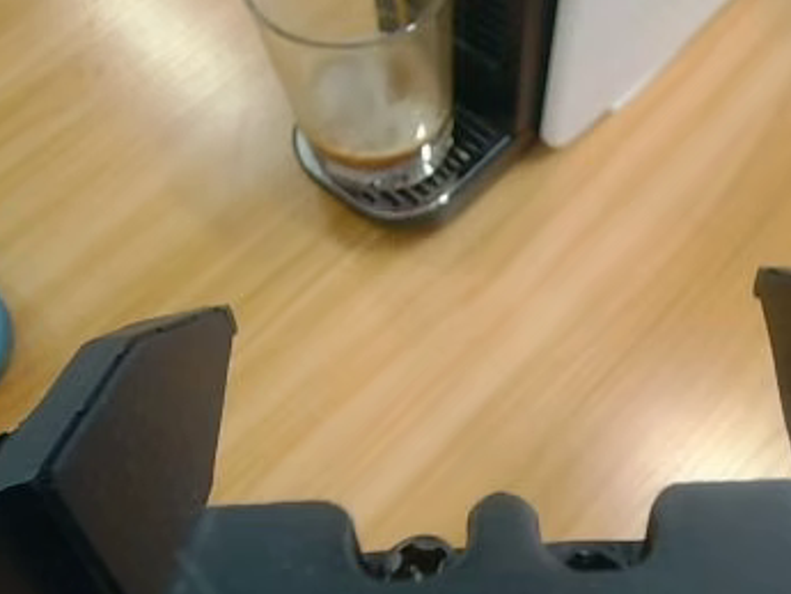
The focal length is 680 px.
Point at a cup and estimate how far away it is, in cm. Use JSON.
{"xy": [354, 12], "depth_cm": 28.3}
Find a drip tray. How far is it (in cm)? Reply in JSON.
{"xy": [475, 152], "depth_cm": 29.8}
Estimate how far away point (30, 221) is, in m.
0.306
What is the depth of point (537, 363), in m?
0.290
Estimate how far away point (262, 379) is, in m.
0.283
